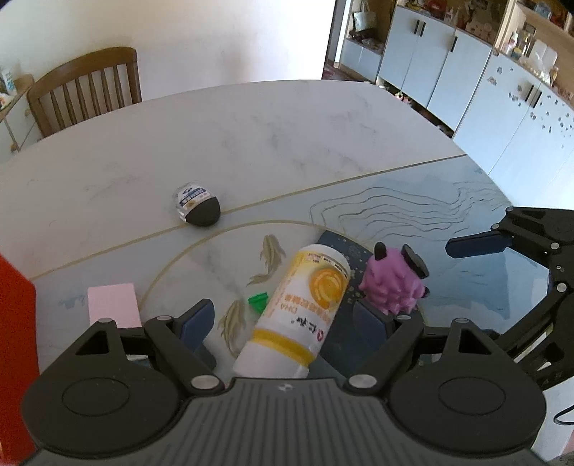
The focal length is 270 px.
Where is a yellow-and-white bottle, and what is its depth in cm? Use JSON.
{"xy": [290, 334], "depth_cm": 14.9}
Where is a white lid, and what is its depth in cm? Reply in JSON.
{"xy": [258, 361], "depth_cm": 14.0}
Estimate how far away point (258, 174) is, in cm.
28.9
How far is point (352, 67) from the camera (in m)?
2.378
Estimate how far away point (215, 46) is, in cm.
84.1
